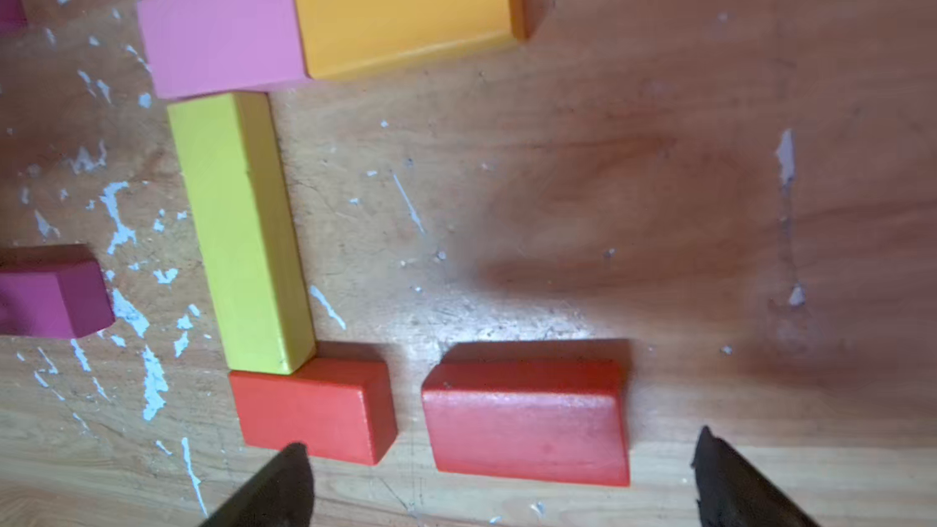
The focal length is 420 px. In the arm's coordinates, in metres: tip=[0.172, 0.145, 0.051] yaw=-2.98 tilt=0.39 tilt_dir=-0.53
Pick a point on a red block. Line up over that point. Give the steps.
Red block: at (519, 419)
Going straight down, the gripper lands at: (538, 393)
Gap right in the image ~ -0.007 m
Gap up in the image ~ -0.009 m
Image right, in the arm's axes = (cos(yaw), sin(yaw)) = (cos(-2.98), sin(-2.98)) = (-0.987, -0.161)
Image up, in the arm's axes = (-sin(yaw), cos(yaw)) = (0.161, -0.987)
Move = gap right * image right + gap up * image up = -0.007 * (-0.987, -0.161) + (-0.009) * (0.161, -0.987) = (0.005, 0.010) m
Target = tip + move = (0.172, 0.145) + (0.005, 0.010) = (0.177, 0.155) m
Length of the move = sqrt(0.005**2 + 0.010**2) = 0.011 m
Lined up to begin with (within 0.02 m)? 0.011 < 0.02, so yes
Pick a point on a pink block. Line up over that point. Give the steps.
Pink block: at (222, 28)
Going straight down, the gripper lands at: (538, 393)
Gap right in the image ~ -0.100 m
Gap up in the image ~ 0.096 m
Image right, in the arm's axes = (cos(yaw), sin(yaw)) = (cos(-2.98), sin(-2.98)) = (-0.987, -0.161)
Image up, in the arm's axes = (-sin(yaw), cos(yaw)) = (0.161, -0.987)
Move = gap right * image right + gap up * image up = -0.100 * (-0.987, -0.161) + 0.096 * (0.161, -0.987) = (0.114, -0.079) m
Target = tip + move = (0.172, 0.145) + (0.114, -0.079) = (0.286, 0.066) m
Length of the move = sqrt(0.114**2 + (-0.079)**2) = 0.139 m
Lined up to begin with (within 0.02 m)? 0.139 >= 0.02, so no
